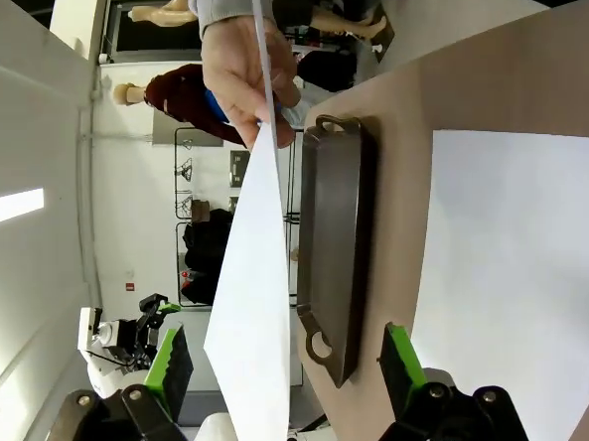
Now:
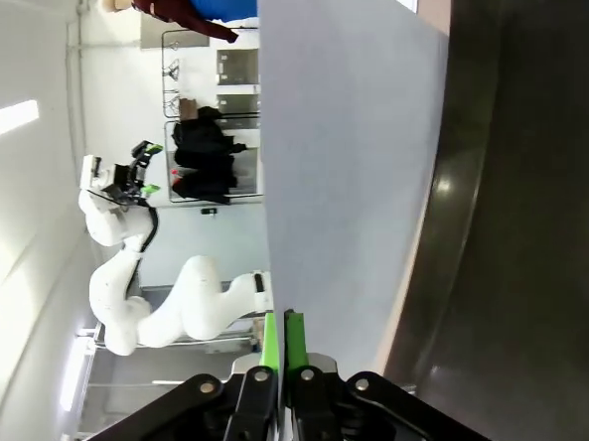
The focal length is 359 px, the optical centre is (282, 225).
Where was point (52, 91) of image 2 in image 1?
[60, 181]
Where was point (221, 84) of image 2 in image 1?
[234, 186]
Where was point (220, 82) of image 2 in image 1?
[233, 184]
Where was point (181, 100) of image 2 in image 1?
[193, 202]
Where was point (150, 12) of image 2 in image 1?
[163, 109]
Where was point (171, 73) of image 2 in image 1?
[184, 173]
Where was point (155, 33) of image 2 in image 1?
[168, 129]
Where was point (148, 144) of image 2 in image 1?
[161, 299]
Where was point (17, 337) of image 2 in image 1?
[12, 433]
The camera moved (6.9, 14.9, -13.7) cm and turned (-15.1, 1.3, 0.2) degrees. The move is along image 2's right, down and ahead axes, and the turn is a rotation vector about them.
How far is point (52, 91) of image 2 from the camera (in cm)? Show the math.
Same point in image 1: (60, 181)
Lens distortion: too large to triangulate
Depth ≈ 301.7 cm
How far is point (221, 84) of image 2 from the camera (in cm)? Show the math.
Same point in image 1: (234, 186)
Lens distortion: too large to triangulate
Depth ≈ 391.3 cm
